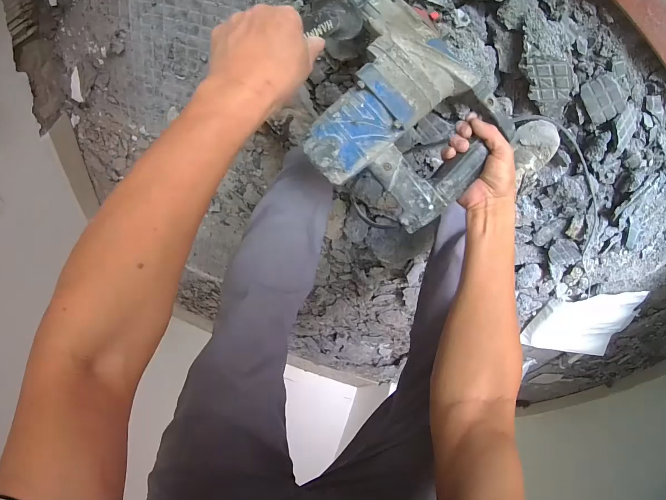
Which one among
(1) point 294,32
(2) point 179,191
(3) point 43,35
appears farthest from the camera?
(3) point 43,35

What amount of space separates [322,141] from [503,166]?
0.747 feet

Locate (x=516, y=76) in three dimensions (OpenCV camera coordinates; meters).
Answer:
(0.327, -0.271, 0.468)

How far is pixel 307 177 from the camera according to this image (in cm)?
61.6

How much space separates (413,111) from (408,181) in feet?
0.289

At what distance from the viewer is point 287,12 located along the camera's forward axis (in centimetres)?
23.3

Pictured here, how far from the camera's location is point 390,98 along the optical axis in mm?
366

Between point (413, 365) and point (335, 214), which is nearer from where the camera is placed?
point (413, 365)

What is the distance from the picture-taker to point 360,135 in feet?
1.282

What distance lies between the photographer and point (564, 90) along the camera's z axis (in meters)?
0.418

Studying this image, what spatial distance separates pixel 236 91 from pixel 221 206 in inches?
32.02

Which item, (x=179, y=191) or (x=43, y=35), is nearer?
(x=179, y=191)

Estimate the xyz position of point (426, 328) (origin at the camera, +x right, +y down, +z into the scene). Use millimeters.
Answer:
(145, 120, 505)

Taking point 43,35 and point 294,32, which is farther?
point 43,35

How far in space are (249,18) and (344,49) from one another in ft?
0.981

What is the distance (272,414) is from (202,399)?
96 mm

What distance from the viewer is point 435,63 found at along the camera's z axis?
353 mm

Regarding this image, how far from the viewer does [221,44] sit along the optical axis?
230 millimetres

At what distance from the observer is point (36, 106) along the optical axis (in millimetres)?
614

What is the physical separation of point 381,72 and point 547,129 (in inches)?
14.69

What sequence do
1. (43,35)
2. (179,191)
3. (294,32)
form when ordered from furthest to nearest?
(43,35)
(294,32)
(179,191)

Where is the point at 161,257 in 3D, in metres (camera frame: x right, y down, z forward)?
(-0.107, 0.007, 0.198)

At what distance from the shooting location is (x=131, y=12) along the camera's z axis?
476 mm
